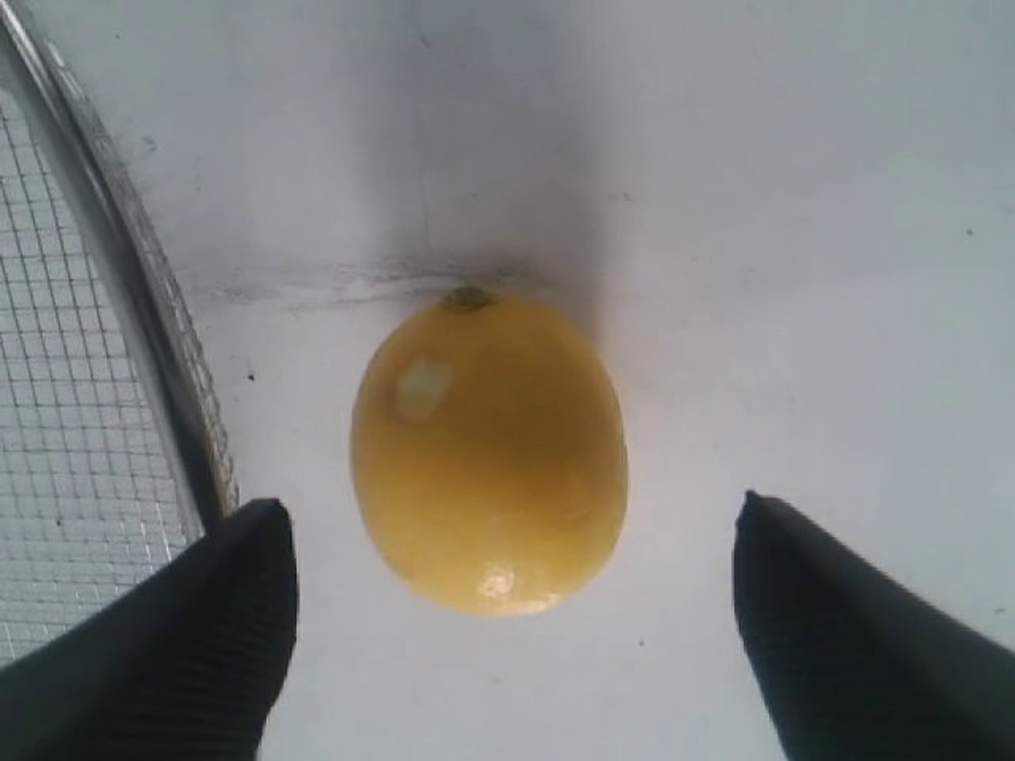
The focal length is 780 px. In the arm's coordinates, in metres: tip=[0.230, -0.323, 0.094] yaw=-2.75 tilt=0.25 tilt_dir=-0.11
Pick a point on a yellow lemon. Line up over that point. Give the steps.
Yellow lemon: at (489, 451)
Going straight down, the gripper lands at: (531, 517)
Gap right in the picture ≈ -0.007 m
Gap up in the picture ≈ 0.011 m
Picture right, in the arm's axes = (cos(yaw), sin(yaw)) = (cos(-2.75), sin(-2.75)) = (-0.924, -0.382)
Picture up, in the arm's axes = (-sin(yaw), cos(yaw)) = (0.382, -0.924)
Move = gap right × picture right + gap up × picture up = -0.007 × (-0.924, -0.382) + 0.011 × (0.382, -0.924) = (0.011, -0.007) m
Goal = tip + move = (0.230, -0.323) + (0.011, -0.007) = (0.241, -0.330) m
Length of the move = √(0.011² + (-0.007)²) = 0.013 m
Lined up to begin with (within 0.02 m)? 0.013 < 0.02, so yes
